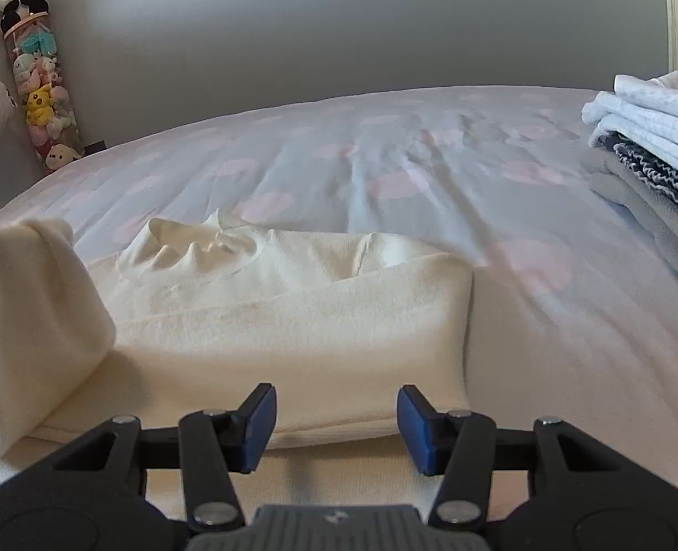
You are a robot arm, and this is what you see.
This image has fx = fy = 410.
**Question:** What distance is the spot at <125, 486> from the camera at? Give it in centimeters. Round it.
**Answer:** 6

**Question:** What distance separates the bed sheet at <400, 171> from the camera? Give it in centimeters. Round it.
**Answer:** 46

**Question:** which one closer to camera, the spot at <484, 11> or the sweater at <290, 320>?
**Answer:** sweater at <290, 320>

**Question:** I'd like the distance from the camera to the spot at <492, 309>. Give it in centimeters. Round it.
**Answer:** 25

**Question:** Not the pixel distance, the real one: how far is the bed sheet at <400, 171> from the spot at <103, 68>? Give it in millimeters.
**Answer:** 2000

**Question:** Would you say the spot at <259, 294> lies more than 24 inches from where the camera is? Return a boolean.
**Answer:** False

